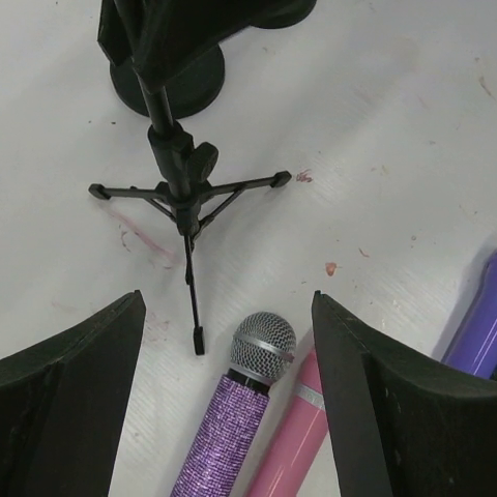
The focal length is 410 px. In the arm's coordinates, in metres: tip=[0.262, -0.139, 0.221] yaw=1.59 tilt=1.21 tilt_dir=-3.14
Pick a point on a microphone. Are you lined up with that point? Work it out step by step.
Microphone: at (264, 339)
Going straight down, the gripper lands at: (230, 350)
Error right in the picture ≈ 0.026 m
Error up in the picture ≈ 0.007 m
Picture right, in the arm's axes = (cos(yaw), sin(yaw)) = (cos(1.59), sin(1.59)) = (-0.019, 1.000)
Picture up, in the arm's axes = (-sin(yaw), cos(yaw)) = (-1.000, -0.019)
Move = error right · picture right + error up · picture up = 0.026 · (-0.019, 1.000) + 0.007 · (-1.000, -0.019) = (-0.007, 0.026) m
Goal = tip + move = (0.262, -0.139) + (-0.007, 0.026) = (0.255, -0.113) m
Length of the move = √((-0.007)² + 0.026²) = 0.027 m
Lined up (within 0.02 m)? 0.027 ≥ 0.02, so no
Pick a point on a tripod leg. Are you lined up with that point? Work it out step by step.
Tripod leg: at (199, 344)
Going straight down, the gripper lands at: (230, 350)
Error right in the picture ≈ -0.026 m
Error up in the picture ≈ 0.007 m
Picture right, in the arm's axes = (cos(yaw), sin(yaw)) = (cos(1.59), sin(1.59)) = (-0.019, 1.000)
Picture up, in the arm's axes = (-sin(yaw), cos(yaw)) = (-1.000, -0.019)
Move = error right · picture right + error up · picture up = -0.026 · (-0.019, 1.000) + 0.007 · (-1.000, -0.019) = (-0.007, -0.026) m
Goal = tip + move = (0.262, -0.139) + (-0.007, -0.026) = (0.255, -0.165) m
Length of the move = √((-0.007)² + (-0.026)²) = 0.027 m
Lined up (within 0.02 m)? 0.027 ≥ 0.02, so no
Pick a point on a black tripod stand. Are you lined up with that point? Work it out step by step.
Black tripod stand: at (178, 197)
Going straight down, the gripper lands at: (230, 350)
Error right in the picture ≈ -0.036 m
Error up in the picture ≈ 0.098 m
Picture right, in the arm's axes = (cos(yaw), sin(yaw)) = (cos(1.59), sin(1.59)) = (-0.019, 1.000)
Picture up, in the arm's axes = (-sin(yaw), cos(yaw)) = (-1.000, -0.019)
Move = error right · picture right + error up · picture up = -0.036 · (-0.019, 1.000) + 0.098 · (-1.000, -0.019) = (-0.097, -0.038) m
Goal = tip + move = (0.262, -0.139) + (-0.097, -0.038) = (0.165, -0.177) m
Length of the move = √((-0.097)² + (-0.038)²) = 0.104 m
Lined up (within 0.02 m)? 0.104 ≥ 0.02, so no
